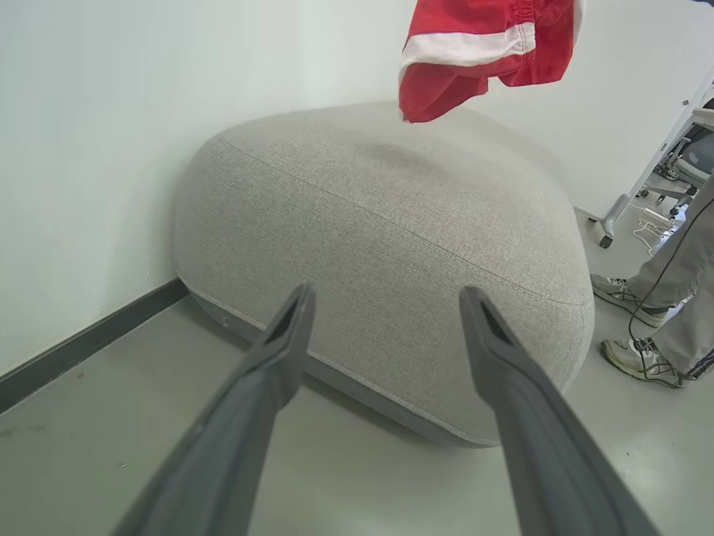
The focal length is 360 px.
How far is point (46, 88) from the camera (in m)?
0.309
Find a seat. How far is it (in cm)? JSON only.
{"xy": [385, 246], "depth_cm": 41.1}
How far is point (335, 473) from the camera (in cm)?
49.5
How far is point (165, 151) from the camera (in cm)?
46.5
